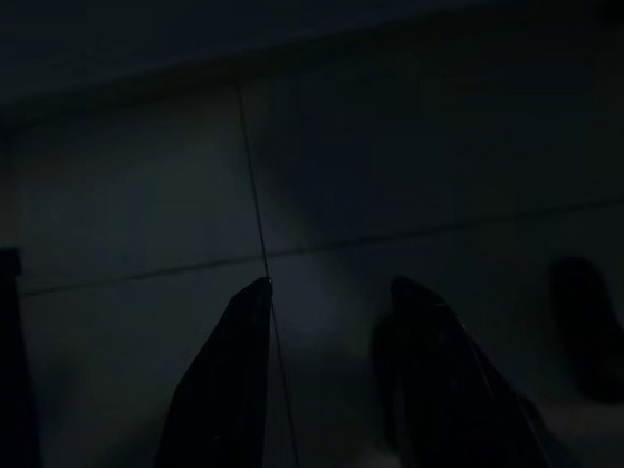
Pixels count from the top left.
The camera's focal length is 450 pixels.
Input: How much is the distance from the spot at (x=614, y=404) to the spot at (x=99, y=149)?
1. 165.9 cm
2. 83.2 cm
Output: 2
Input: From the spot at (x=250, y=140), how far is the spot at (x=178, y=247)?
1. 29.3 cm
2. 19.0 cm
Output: 2
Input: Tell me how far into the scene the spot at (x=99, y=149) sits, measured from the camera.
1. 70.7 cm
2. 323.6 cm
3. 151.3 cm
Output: 1
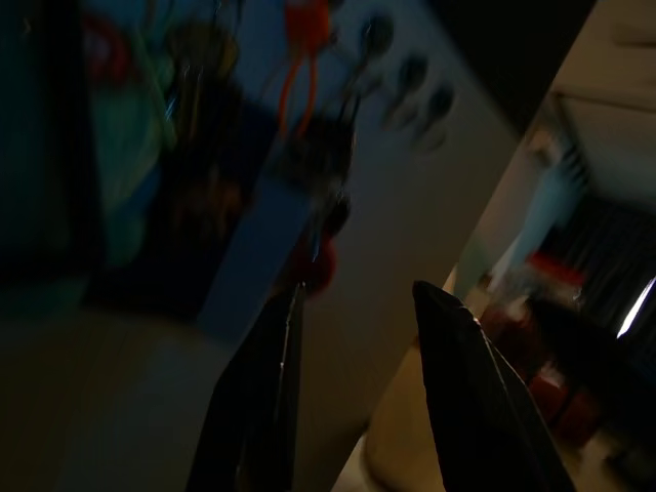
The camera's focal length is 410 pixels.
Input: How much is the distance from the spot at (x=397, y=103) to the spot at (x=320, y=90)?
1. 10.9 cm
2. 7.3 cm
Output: 2
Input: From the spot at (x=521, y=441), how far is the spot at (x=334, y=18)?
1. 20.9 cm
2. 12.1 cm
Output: 1
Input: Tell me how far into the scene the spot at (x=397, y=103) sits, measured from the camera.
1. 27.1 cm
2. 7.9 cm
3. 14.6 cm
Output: 1
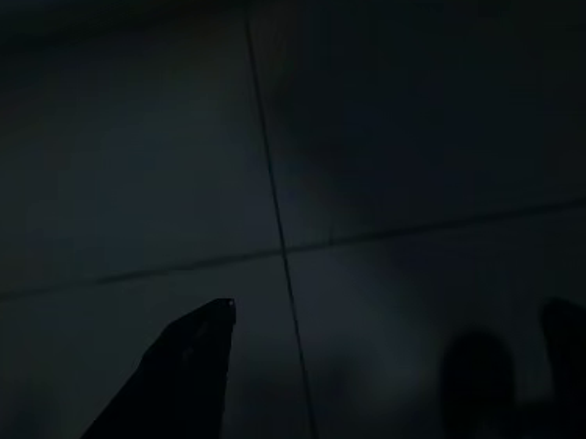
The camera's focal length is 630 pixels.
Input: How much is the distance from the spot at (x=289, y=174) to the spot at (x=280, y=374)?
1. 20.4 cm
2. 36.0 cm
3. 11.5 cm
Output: 1
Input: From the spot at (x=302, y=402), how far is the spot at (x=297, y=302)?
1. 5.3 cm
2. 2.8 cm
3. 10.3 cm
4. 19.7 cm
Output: 3
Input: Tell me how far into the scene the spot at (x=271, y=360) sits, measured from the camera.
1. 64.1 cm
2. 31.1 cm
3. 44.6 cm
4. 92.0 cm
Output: 1
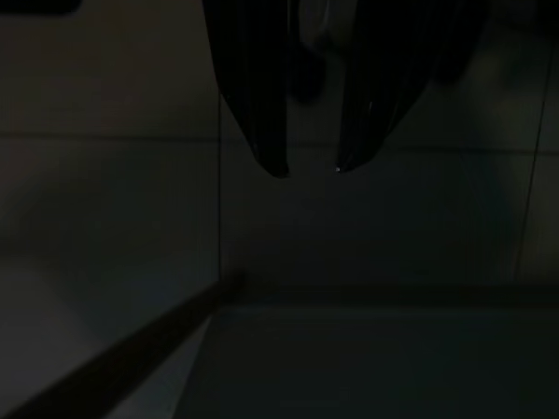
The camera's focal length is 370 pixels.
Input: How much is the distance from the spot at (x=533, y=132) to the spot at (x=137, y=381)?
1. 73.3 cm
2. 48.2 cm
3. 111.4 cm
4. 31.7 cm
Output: 1
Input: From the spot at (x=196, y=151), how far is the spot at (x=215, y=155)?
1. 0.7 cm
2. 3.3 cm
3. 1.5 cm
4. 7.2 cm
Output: 2
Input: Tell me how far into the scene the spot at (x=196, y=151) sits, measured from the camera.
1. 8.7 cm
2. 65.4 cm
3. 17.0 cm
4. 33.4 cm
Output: 2
